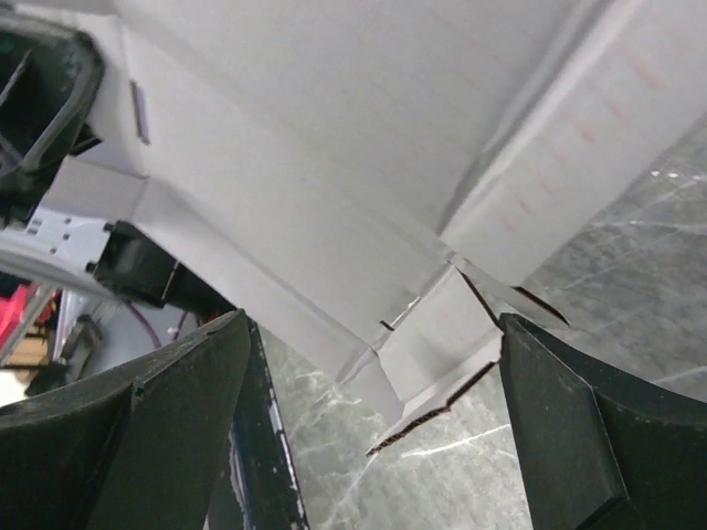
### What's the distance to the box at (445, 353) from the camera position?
The box at (445, 353) sits about 16.3cm away.

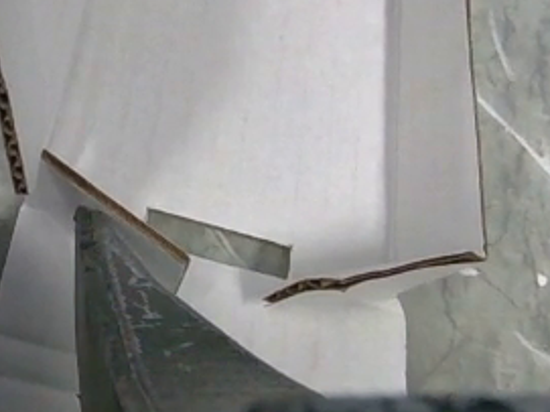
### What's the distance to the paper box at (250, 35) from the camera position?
The paper box at (250, 35) sits about 19.7cm away.

